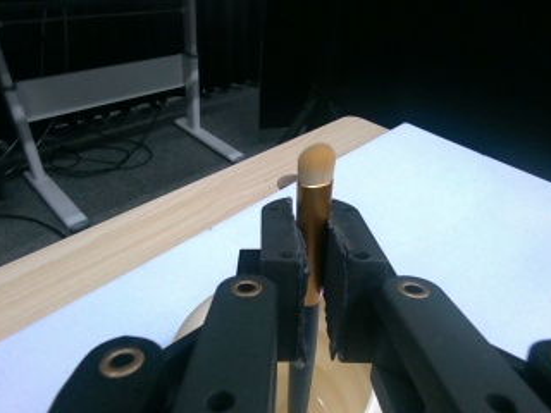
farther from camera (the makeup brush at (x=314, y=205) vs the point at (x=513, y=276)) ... the point at (x=513, y=276)
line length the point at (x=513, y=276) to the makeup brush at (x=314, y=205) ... 343 millimeters
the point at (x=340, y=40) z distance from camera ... 1436 millimeters
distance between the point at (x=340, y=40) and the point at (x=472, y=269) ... 1291 millimeters
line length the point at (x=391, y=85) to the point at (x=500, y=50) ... 370 millimeters
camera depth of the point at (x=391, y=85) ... 1297 millimeters
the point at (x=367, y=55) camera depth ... 1354 millimeters
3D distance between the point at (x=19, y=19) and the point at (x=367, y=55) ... 1320 millimeters
